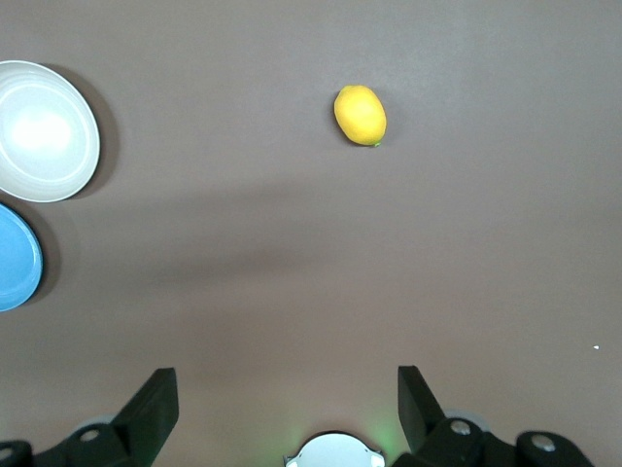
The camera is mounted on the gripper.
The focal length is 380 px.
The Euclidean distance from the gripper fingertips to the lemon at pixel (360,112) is 41.1 cm.
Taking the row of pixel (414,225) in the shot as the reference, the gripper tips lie below it.
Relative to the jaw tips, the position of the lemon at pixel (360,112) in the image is higher.
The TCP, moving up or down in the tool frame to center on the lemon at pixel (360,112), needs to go 18.3 cm up.
